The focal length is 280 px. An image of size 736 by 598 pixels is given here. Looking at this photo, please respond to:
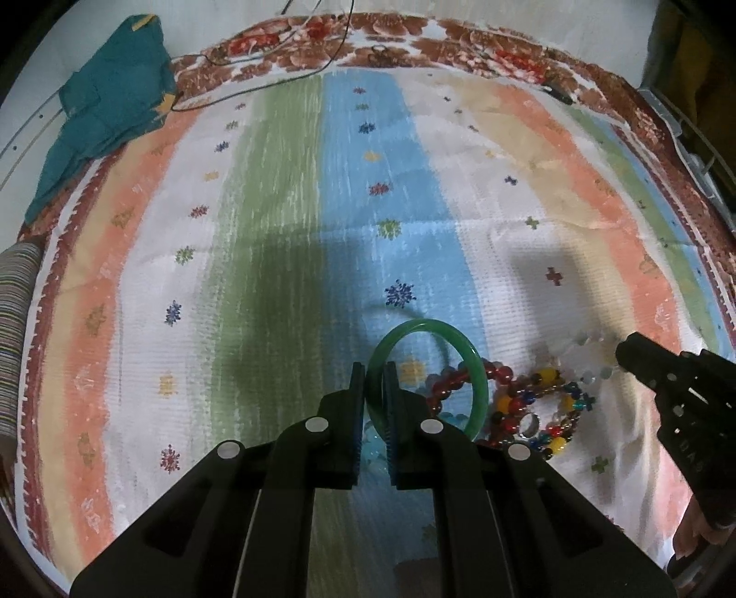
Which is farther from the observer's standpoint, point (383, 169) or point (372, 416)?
point (383, 169)

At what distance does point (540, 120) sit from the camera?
1.150 ft

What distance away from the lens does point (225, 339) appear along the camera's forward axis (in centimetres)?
18.8

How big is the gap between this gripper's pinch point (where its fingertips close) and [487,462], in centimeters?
7.2

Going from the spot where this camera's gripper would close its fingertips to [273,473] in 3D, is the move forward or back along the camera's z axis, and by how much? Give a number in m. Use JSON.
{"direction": "back", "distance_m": 0.073}

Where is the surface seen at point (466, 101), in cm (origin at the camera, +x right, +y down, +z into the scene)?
(15.2, -32.6, 35.4)

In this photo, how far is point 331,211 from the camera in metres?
0.242

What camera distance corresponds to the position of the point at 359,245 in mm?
227

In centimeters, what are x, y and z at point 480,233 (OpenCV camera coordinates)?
(9.5, -6.2, 23.4)

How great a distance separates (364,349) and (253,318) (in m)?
0.086

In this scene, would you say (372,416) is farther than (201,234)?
No

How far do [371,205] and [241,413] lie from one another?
20.2 centimetres

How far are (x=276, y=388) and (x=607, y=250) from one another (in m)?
0.356

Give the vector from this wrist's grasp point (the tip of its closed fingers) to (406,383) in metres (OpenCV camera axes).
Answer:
(0.023, 0.019, 0.054)

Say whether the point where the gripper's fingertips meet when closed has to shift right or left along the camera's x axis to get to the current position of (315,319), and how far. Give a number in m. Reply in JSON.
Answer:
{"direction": "left", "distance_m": 0.041}

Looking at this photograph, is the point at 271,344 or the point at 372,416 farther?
the point at 271,344

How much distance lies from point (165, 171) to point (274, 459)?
15.57 inches

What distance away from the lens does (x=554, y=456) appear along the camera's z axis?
0.157 m

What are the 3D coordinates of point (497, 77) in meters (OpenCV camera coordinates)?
(0.271, -0.493, 0.425)

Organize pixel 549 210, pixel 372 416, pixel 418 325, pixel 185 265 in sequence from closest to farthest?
pixel 372 416 → pixel 418 325 → pixel 185 265 → pixel 549 210

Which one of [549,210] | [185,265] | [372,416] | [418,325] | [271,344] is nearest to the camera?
[372,416]

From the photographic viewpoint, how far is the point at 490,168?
0.898ft

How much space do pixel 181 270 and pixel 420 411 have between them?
0.233m

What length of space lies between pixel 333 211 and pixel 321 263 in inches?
2.18

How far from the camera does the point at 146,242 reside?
0.733 feet

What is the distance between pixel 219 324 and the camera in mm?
193

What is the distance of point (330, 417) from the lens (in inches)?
3.37
